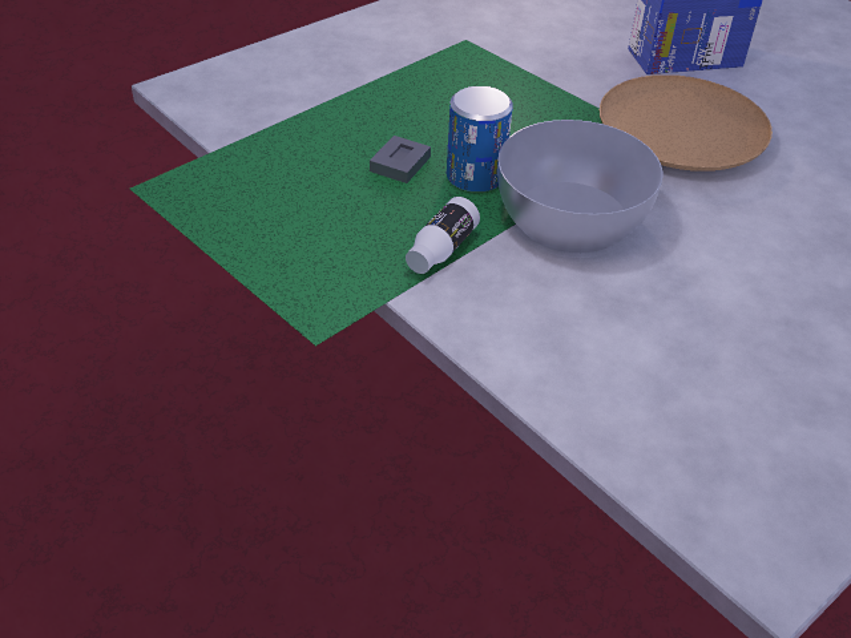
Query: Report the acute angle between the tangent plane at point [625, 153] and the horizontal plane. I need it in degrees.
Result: 81
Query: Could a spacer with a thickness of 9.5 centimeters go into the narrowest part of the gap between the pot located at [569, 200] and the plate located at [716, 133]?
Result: Nope
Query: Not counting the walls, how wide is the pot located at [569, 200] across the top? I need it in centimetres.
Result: 18.5
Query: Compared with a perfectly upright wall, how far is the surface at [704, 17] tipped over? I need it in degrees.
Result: 0
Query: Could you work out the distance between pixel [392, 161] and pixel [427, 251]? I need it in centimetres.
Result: 20.1
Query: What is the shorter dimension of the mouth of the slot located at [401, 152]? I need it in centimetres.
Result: 1.9
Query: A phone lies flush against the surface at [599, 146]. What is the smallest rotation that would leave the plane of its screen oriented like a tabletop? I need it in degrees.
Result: 78
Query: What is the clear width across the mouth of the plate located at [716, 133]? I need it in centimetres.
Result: 22.3
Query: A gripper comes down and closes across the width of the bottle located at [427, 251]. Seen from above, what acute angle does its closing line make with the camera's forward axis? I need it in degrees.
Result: 59
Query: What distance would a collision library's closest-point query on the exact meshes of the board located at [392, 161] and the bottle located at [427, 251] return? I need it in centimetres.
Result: 8.9
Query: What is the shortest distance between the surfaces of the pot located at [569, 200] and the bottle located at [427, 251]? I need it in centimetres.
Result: 3.2
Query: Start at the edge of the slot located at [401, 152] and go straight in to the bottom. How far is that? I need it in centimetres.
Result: 0.5
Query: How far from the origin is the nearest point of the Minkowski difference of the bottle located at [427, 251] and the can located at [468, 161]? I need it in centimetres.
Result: 6.2
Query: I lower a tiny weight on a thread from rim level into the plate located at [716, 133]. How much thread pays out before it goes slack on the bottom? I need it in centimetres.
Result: 1.9
